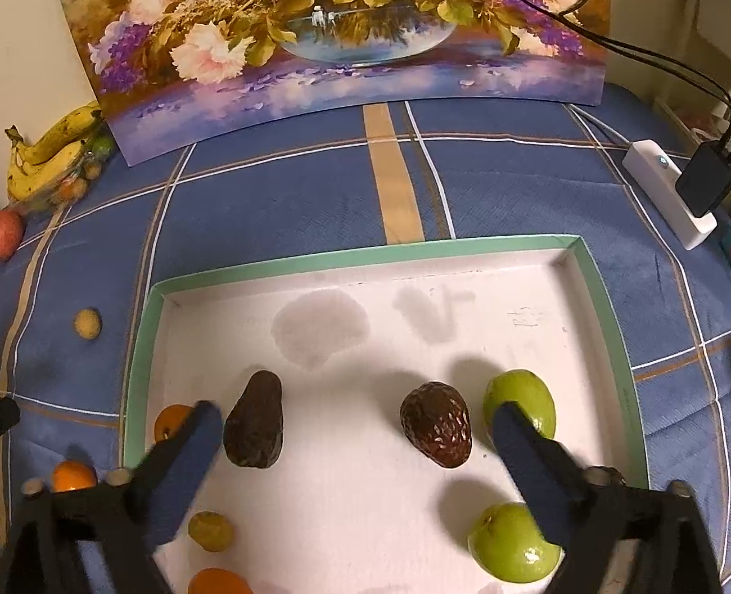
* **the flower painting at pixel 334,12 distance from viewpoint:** 23.8 cm
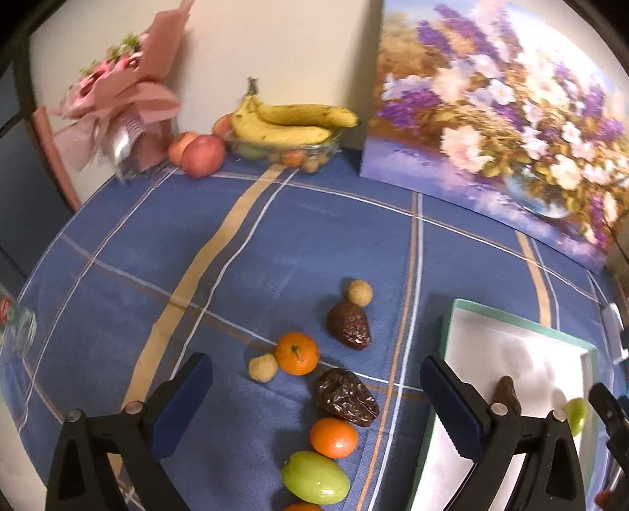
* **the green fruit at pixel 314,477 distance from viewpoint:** 11.5 cm
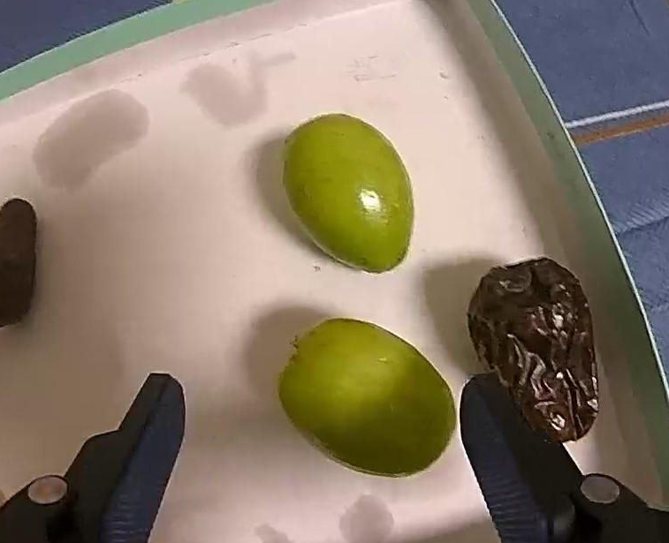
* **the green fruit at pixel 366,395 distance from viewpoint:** 13.3 cm
